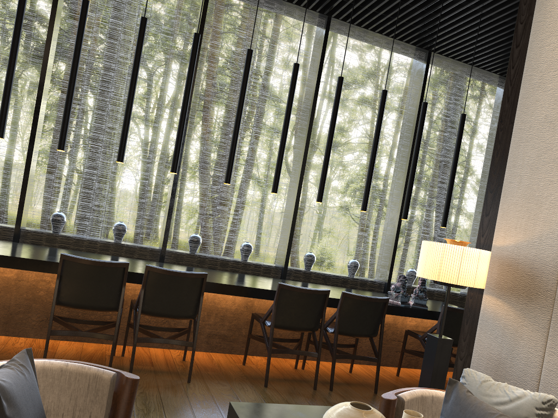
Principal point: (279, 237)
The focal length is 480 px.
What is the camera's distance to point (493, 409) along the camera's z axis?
1.99 meters

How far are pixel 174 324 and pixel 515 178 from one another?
304 centimetres

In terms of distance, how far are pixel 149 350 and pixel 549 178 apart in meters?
3.35

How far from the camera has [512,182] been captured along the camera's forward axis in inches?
110

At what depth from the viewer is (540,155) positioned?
2627 mm

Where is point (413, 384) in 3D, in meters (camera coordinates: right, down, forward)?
(1.29, 1.41, 4.63)

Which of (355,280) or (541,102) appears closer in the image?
(541,102)

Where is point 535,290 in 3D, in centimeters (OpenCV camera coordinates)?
(134, 28, 251)

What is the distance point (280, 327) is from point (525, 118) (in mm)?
2320

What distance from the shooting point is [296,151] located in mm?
5979

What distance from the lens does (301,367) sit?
14.7ft

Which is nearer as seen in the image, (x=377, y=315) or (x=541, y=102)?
(x=541, y=102)

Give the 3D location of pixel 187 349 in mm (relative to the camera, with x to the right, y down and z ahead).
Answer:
(-781, 951, 4105)

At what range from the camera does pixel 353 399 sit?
12.7 ft

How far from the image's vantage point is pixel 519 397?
6.80 feet

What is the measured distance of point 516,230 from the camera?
2696 millimetres

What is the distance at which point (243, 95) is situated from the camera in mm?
4455

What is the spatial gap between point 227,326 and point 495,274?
255 centimetres

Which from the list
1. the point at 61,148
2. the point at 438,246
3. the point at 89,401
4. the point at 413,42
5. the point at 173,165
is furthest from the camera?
the point at 413,42

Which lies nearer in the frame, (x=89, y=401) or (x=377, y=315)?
(x=89, y=401)

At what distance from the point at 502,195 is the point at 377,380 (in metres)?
2.02

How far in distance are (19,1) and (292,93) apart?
7.78 feet

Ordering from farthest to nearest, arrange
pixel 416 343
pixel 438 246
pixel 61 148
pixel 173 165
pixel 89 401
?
pixel 416 343 > pixel 173 165 > pixel 61 148 > pixel 438 246 > pixel 89 401
